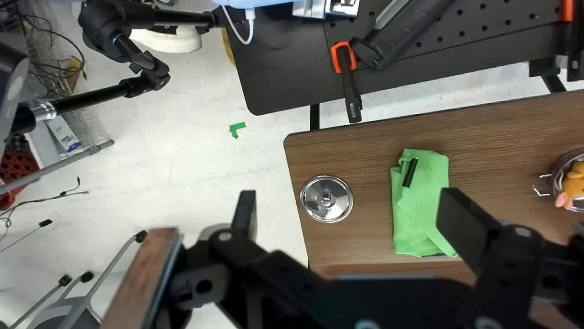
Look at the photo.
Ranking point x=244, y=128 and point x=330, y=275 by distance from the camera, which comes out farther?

Point x=244, y=128.

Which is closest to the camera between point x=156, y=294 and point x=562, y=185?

Point x=156, y=294.

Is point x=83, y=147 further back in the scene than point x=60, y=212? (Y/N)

N.

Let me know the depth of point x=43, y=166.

1.39 m.

